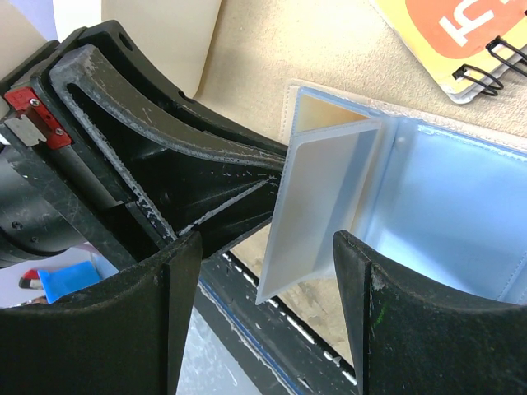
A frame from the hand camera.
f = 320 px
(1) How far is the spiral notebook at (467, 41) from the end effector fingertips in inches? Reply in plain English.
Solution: Around 4.2 in, I'd say.
